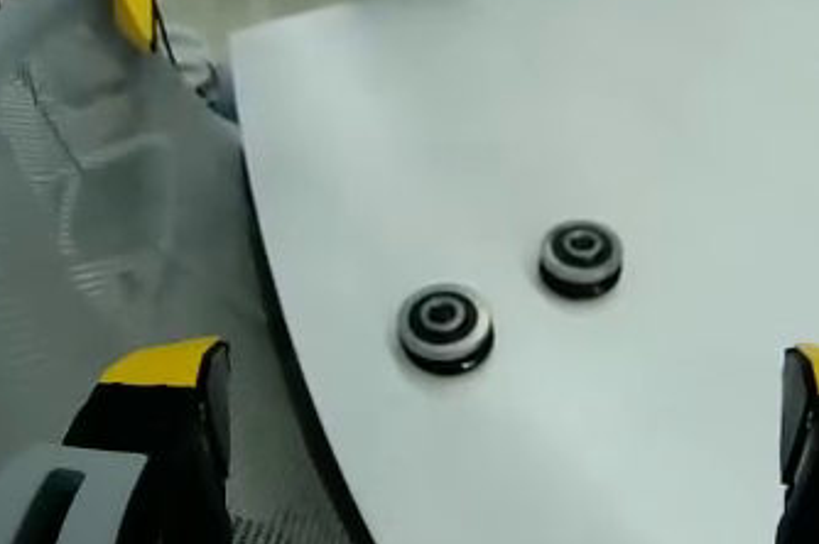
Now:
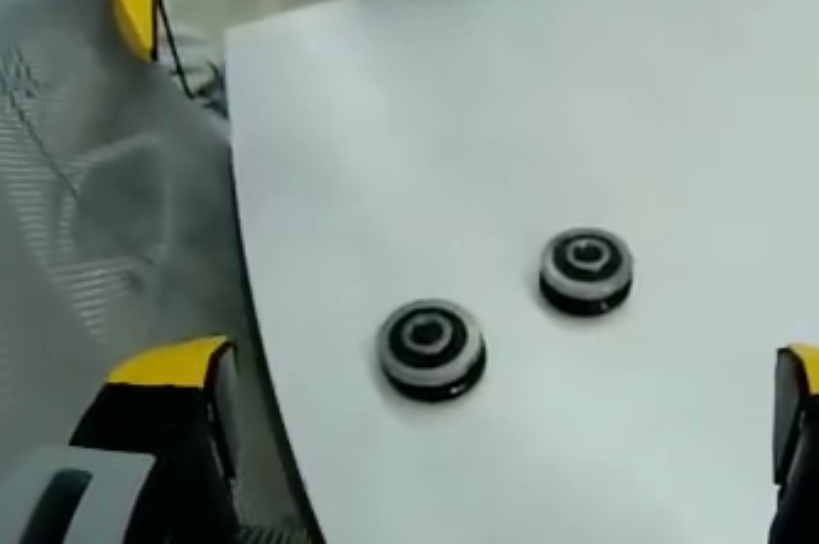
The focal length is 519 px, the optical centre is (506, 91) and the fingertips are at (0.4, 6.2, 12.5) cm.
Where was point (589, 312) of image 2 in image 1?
[584, 295]
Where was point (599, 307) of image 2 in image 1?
[593, 291]
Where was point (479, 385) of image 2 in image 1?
[488, 361]
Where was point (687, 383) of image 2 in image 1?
[675, 360]
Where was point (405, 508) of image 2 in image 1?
[428, 470]
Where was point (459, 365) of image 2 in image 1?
[470, 342]
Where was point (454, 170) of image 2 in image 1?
[456, 168]
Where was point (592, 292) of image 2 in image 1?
[586, 277]
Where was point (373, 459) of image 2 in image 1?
[398, 424]
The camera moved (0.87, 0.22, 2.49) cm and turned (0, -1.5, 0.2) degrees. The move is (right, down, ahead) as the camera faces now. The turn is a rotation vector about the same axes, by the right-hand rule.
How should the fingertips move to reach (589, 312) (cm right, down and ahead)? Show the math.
In image 1: (584, 295)
Lens distortion: too large to triangulate
Depth ≈ 21.1 cm
Right of the camera ≈ 3.7 cm
Down from the camera ≈ 9.7 cm
Offset = (right, down, depth) - fingertips = (3.7, 9.7, 21.1) - (0.4, 6.2, 12.5) = (3.3, 3.5, 8.6) cm
Between the fingers? no
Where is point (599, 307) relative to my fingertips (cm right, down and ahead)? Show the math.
In image 1: (593, 291)
Lens distortion: too large to triangulate
Depth ≈ 20.9 cm
Right of the camera ≈ 4.0 cm
Down from the camera ≈ 9.4 cm
Offset = (right, down, depth) - fingertips = (4.0, 9.4, 20.9) - (0.4, 6.2, 12.5) = (3.6, 3.2, 8.4) cm
Between the fingers? no
